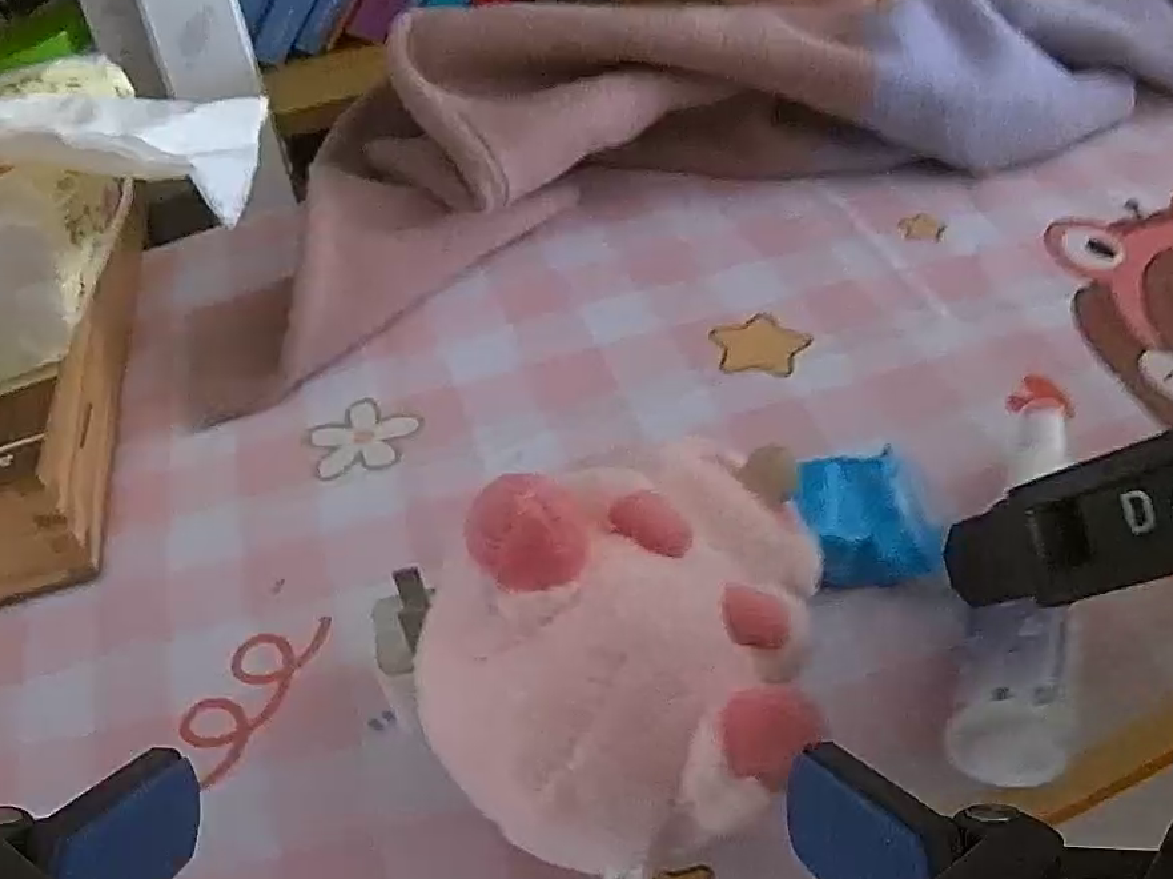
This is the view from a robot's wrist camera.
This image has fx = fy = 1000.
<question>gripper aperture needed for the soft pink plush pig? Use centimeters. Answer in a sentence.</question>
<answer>Width-wise, the soft pink plush pig comes in at 8.1 centimetres.</answer>
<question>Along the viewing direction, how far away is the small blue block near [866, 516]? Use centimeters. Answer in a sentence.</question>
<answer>From the look of it, the small blue block near [866, 516] is 25.6 centimetres from the camera.</answer>
